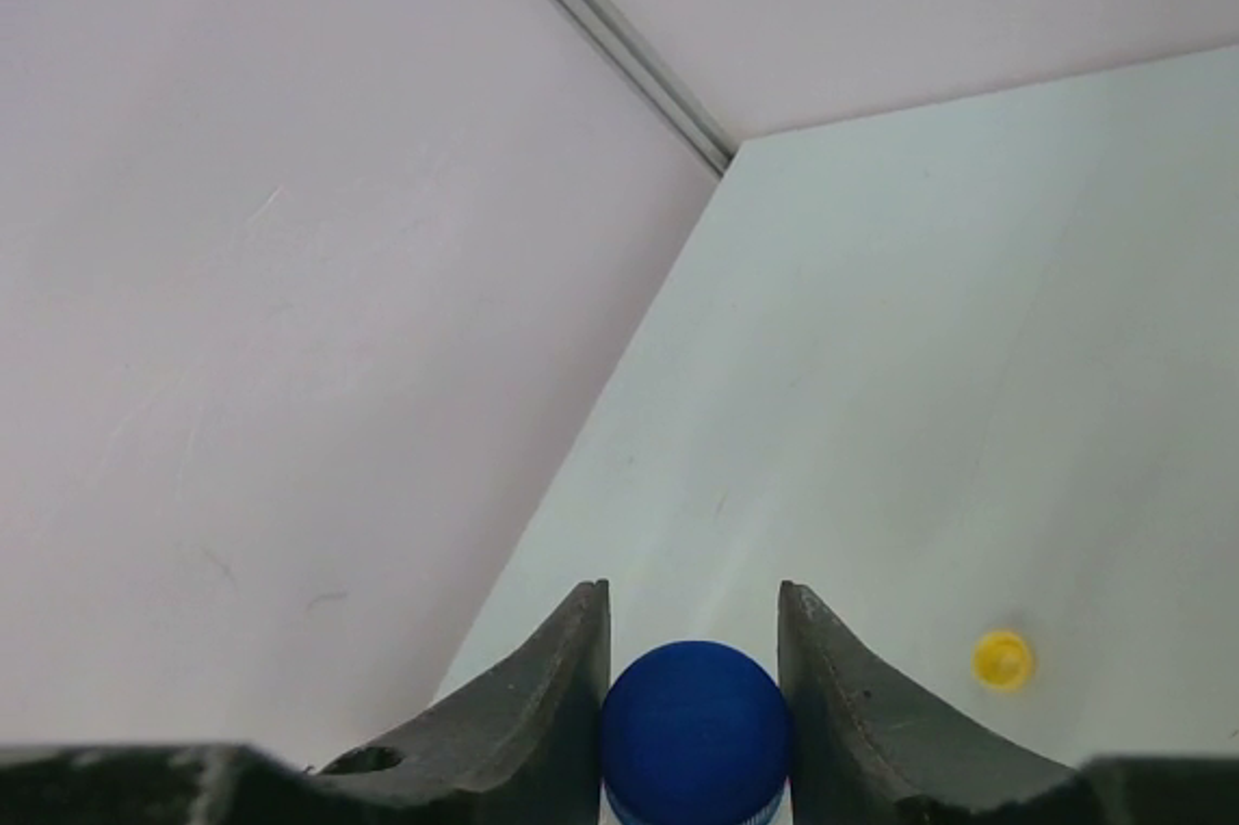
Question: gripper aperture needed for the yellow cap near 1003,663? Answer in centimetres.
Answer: Something like 3.0 centimetres.

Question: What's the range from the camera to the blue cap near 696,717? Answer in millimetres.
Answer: 125 millimetres from the camera.

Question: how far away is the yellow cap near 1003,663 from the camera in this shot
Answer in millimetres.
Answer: I'd say 442 millimetres.

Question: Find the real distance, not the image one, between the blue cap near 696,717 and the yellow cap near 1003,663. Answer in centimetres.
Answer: Just about 35.8 centimetres.

